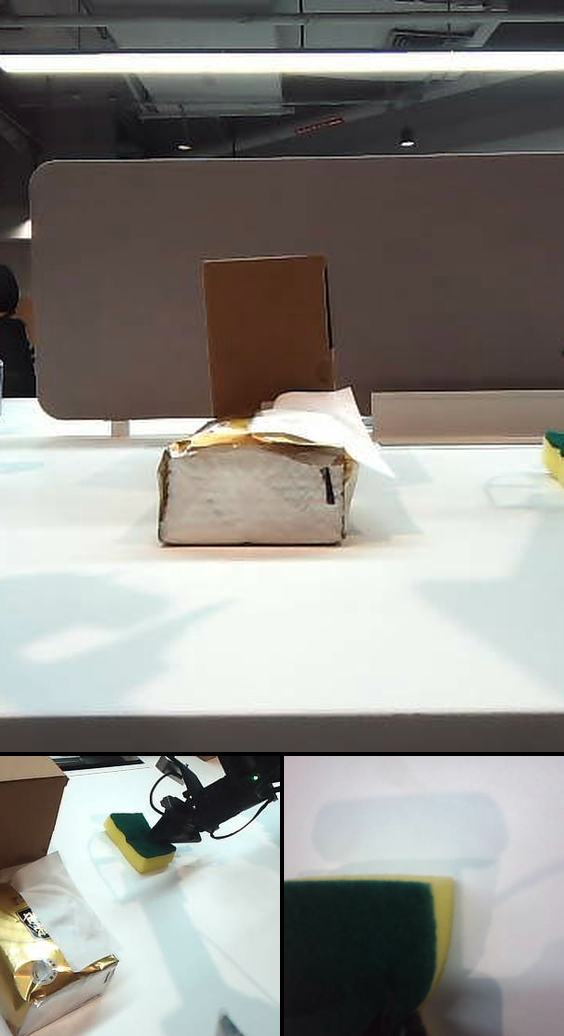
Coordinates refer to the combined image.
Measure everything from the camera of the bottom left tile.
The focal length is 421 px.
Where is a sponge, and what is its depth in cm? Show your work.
Pixel: (138, 841)
Opposite edges: (111, 813), (164, 868)
Size in the image = sqrt((164 - 111)^2 + (868 - 813)^2) = 76 px
True size ≈ 11.6 cm
Depth = focal length * true size / size in the image = 421 * 11.6 / 76 = 64.3 cm
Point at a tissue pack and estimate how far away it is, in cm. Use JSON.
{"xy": [33, 956], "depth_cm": 36.6}
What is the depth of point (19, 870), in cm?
42.9
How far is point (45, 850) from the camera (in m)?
0.445
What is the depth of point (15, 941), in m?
0.373
